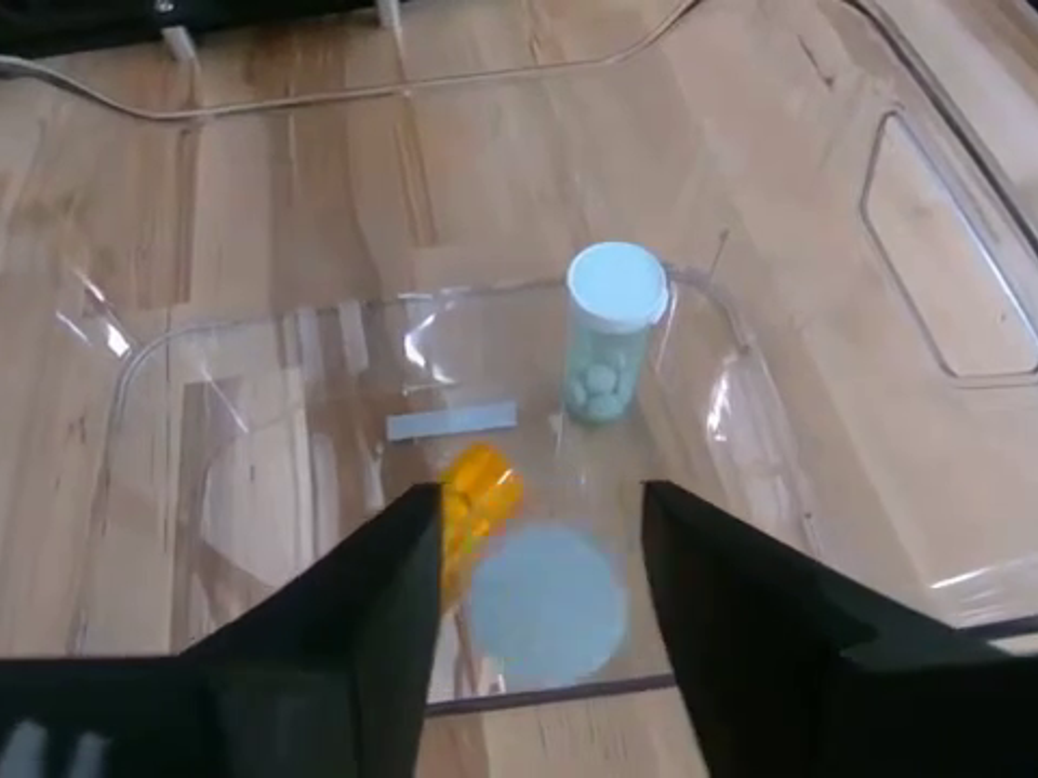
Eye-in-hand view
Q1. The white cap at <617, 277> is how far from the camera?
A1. Roughly 17.8cm.

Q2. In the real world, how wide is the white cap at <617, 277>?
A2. I'd say 2.5cm.

